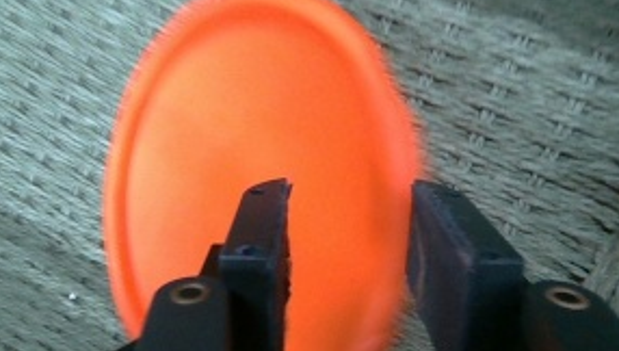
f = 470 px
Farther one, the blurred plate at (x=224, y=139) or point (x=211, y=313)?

the blurred plate at (x=224, y=139)

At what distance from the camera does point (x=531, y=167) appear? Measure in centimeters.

17.8 centimeters

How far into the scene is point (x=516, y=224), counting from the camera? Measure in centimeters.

17.7 centimeters

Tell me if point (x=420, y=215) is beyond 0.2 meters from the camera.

no

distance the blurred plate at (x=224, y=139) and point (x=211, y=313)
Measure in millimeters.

118 millimeters

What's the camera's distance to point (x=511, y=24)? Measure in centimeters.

18.5 centimeters

